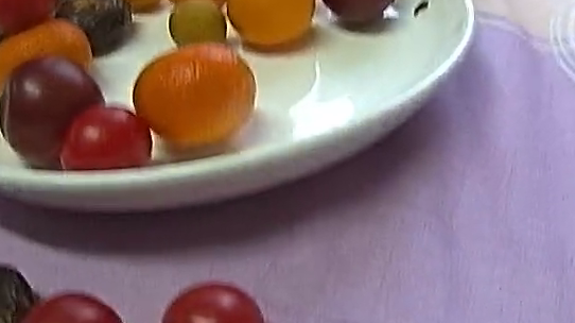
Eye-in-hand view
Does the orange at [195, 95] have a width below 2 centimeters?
no
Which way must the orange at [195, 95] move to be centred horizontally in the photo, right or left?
right
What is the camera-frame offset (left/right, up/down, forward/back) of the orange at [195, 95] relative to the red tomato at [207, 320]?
left 1.2 centimeters, up 6.9 centimeters, forward 4.2 centimeters
